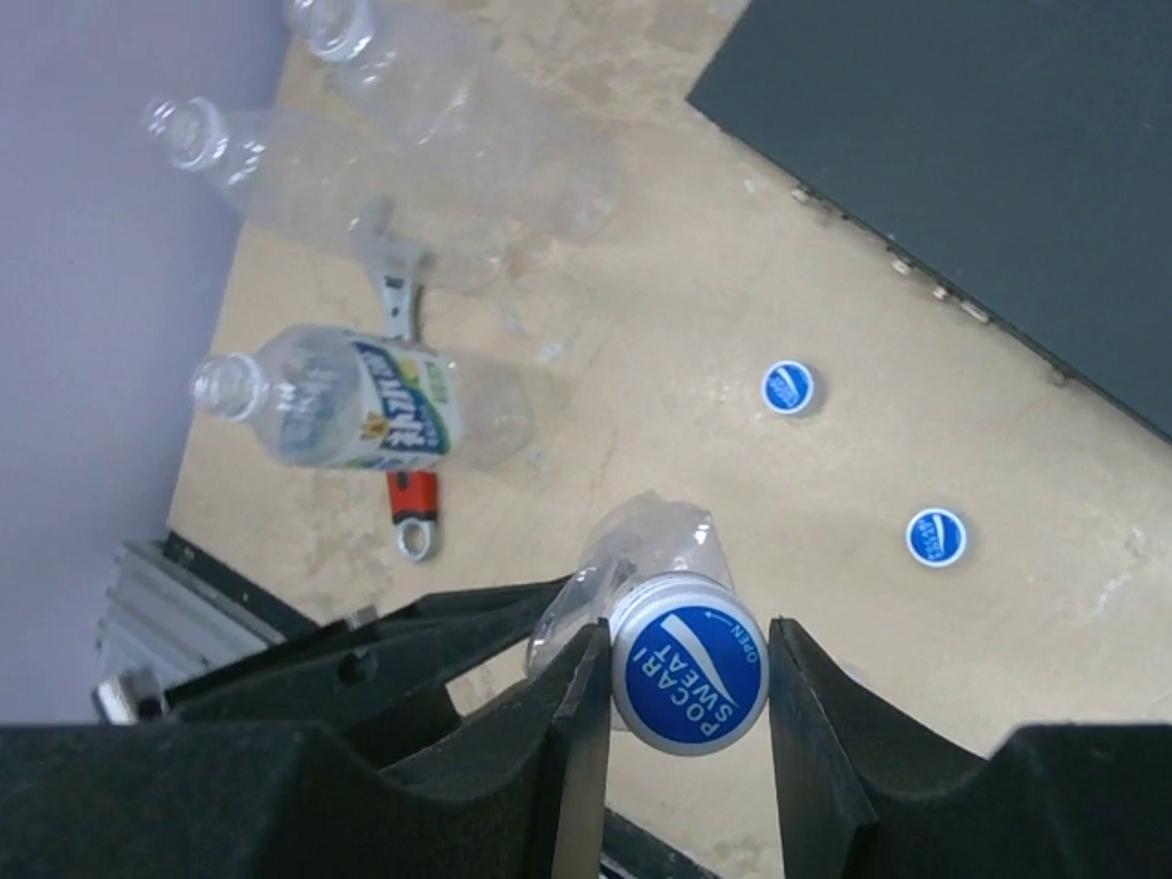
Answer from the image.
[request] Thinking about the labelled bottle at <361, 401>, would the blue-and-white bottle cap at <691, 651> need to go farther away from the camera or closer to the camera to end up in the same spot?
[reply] farther
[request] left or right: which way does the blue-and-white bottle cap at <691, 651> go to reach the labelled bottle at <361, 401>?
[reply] left
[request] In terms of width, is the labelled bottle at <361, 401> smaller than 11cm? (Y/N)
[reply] Y
